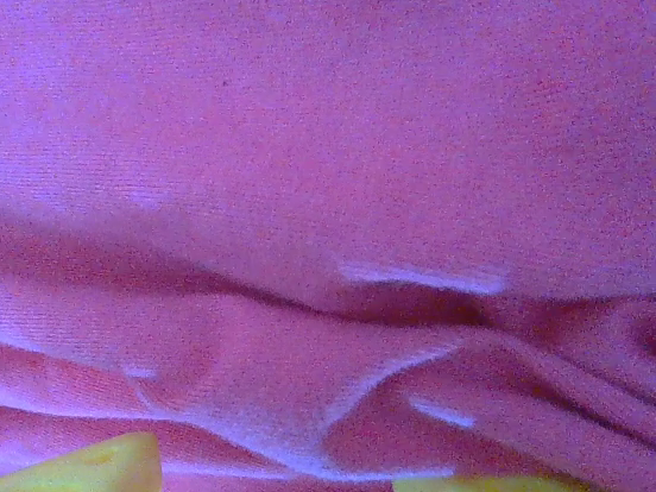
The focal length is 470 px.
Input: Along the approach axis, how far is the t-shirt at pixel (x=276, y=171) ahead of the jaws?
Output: 0.5 cm
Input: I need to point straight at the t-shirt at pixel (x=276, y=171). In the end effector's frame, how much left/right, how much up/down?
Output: left: 0.1 cm, then up: 5.5 cm
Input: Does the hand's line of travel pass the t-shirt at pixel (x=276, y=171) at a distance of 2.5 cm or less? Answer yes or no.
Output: no
